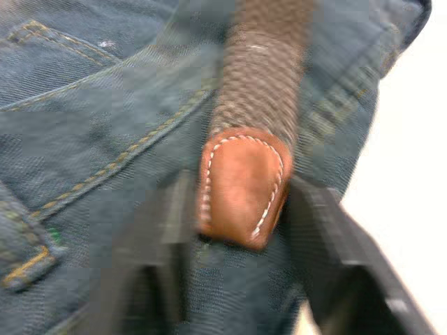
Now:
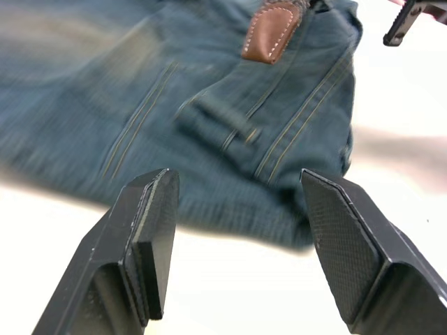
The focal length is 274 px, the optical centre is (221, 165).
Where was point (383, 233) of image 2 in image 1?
on the gripper
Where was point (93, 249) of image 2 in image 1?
on the gripper
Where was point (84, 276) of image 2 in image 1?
on the gripper
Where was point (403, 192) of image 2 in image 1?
out of view
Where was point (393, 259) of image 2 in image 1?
on the gripper
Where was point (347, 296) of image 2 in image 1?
on the gripper
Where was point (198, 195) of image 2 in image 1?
hidden
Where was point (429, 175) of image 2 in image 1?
out of view
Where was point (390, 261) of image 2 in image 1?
on the gripper
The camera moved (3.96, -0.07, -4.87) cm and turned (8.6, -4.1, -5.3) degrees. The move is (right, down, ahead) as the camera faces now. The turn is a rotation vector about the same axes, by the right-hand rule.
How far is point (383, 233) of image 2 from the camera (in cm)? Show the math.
Same point in image 1: it moves with the camera, so can't triangulate
Depth by eye ≈ 6.0 cm
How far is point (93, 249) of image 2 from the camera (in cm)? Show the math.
Same point in image 1: it moves with the camera, so can't triangulate
Depth by eye ≈ 5.8 cm
